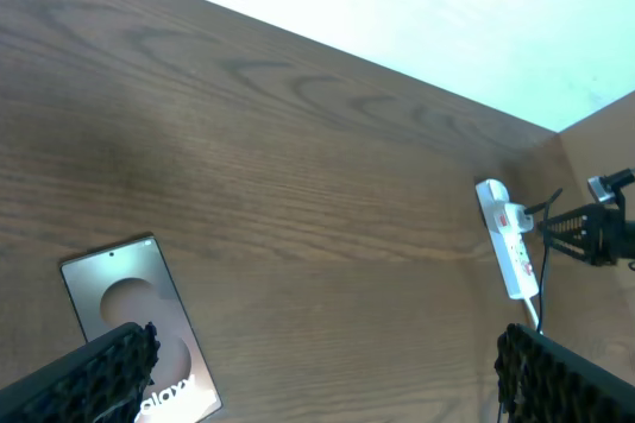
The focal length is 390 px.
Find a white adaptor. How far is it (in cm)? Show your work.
Pixel: (508, 221)
Edge pixels: (496, 180), (532, 295)
Span in pixels = √((532 − 496)² + (295 − 180)²) = 121 px
Actual span ≈ 20.0 cm
Distance from the camera = focal length × actual span ÷ span in pixels = 390 × 20.0 ÷ 121 = 64.5 cm
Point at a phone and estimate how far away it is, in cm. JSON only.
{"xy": [119, 284], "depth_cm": 31.9}
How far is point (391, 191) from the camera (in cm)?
56.2
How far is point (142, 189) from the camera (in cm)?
36.7
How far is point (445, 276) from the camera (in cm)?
55.7
